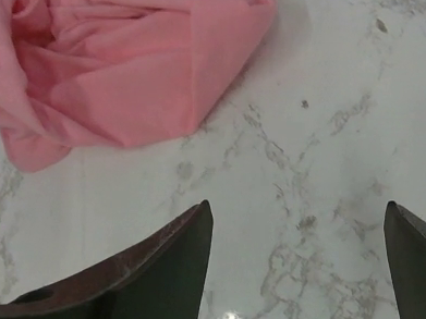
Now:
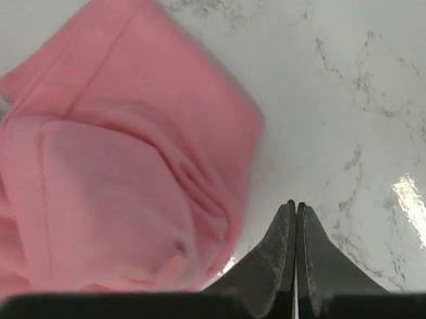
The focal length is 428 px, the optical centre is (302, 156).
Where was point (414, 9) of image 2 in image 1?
out of view
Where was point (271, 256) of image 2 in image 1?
on the gripper
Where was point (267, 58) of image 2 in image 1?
out of view
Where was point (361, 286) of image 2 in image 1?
on the gripper
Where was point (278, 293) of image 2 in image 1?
on the gripper
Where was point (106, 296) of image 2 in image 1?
on the gripper
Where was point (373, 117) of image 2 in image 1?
out of view
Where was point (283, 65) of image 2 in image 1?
out of view
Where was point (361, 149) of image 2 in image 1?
out of view
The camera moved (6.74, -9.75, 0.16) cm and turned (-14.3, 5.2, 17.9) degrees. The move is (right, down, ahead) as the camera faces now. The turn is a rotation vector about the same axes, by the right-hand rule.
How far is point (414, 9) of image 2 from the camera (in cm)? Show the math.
In image 1: out of view, so can't triangulate
Depth ≈ 25.2 cm
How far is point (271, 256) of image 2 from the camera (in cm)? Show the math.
In image 1: it moves with the camera, so can't triangulate
Depth ≈ 9.8 cm
